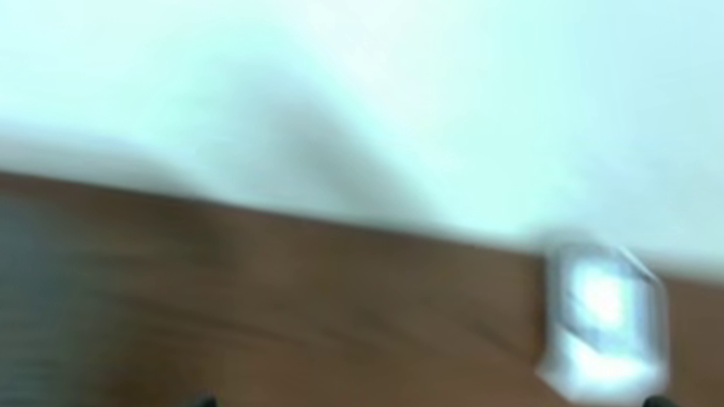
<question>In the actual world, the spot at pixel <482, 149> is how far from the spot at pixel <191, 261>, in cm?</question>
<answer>Roughly 30.5 centimeters</answer>
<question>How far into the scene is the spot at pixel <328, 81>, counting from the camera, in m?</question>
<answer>Roughly 0.461 meters</answer>
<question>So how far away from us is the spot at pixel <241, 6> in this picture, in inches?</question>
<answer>Roughly 16.4 inches</answer>
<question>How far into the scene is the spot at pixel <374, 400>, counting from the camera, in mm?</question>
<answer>Roughly 511 millimeters</answer>
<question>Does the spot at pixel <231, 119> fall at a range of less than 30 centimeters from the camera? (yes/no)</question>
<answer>No</answer>
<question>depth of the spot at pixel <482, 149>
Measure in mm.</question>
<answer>Roughly 496 millimeters</answer>
